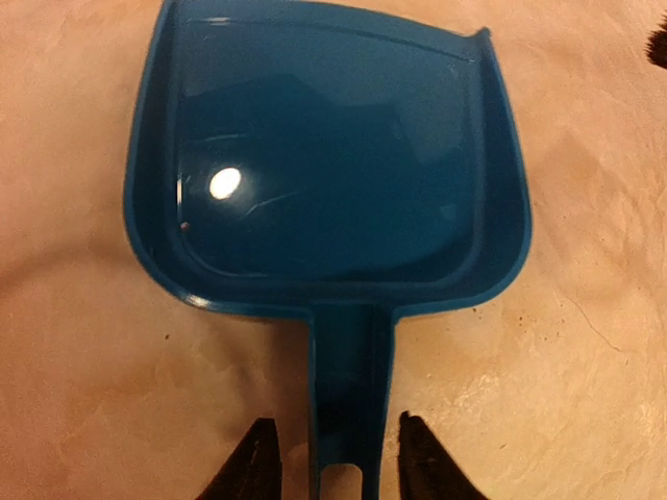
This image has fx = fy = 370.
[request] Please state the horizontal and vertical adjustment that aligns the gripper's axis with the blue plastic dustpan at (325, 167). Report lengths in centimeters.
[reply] left by 0.4cm, then up by 6.1cm
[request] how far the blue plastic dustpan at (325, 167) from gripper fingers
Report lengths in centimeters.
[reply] 7.9cm
